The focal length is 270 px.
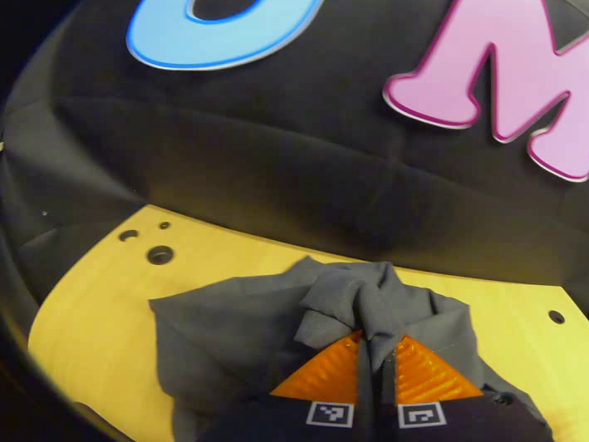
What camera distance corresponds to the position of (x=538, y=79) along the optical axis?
171mm

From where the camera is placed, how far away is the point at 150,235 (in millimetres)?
494

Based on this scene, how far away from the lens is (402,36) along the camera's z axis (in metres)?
0.205

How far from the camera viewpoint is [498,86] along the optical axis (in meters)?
0.201

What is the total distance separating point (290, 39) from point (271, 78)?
5.8 centimetres

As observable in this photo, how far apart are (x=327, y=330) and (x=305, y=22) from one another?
0.327m

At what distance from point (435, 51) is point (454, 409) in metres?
0.332

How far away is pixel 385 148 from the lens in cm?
30.1

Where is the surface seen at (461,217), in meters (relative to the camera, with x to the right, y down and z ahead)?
(0.249, -0.006, 0.343)

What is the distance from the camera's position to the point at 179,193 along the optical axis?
452mm

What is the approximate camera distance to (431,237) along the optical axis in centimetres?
38.4

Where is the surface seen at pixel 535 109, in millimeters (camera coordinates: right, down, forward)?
(283, -165, 198)

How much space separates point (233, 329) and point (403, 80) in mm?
394

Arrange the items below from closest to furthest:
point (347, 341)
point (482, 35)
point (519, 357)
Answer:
point (347, 341), point (482, 35), point (519, 357)

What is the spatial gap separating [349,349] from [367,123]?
272 mm

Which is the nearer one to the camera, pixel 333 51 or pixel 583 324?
pixel 333 51

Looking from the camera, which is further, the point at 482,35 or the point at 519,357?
the point at 519,357

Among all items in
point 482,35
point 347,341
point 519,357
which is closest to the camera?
point 347,341

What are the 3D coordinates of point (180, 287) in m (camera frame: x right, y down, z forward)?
(-0.193, 0.117, 0.396)

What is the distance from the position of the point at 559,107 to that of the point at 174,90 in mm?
527

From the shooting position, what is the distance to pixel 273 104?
29.7 cm

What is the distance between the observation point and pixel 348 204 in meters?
0.376

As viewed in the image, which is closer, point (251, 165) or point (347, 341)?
point (347, 341)
